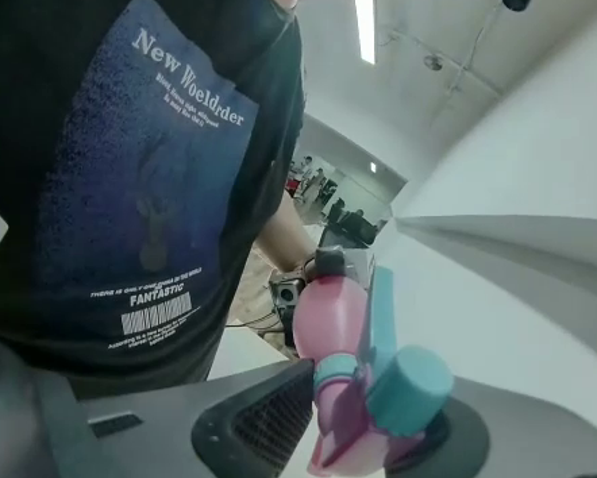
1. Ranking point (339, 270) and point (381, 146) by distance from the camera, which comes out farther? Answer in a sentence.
My answer is point (381, 146).
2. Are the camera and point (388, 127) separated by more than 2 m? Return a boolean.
True
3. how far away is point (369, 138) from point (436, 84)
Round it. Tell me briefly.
Best guess: 1.4 m.
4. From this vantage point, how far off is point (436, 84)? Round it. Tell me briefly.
Roughly 2.0 m.
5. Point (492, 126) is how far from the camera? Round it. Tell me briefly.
Maybe 0.9 m.
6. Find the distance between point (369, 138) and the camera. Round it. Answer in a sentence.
The depth is 3.1 m.
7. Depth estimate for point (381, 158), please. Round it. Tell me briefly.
Somewhere near 3.1 m.
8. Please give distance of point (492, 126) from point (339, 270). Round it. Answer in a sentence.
That's roughly 1.7 m.
